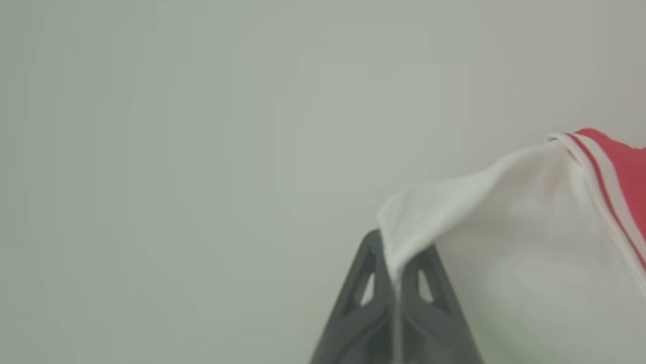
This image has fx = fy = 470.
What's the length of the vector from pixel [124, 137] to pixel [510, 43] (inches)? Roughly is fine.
The Euclidean distance from pixel [124, 137] to pixel [510, 43] measures 8 inches.
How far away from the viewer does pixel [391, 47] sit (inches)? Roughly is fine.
Looking through the camera, pixel [391, 47] is about 10 inches away.
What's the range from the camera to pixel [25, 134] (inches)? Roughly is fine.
The depth of pixel [25, 134] is 10 inches.
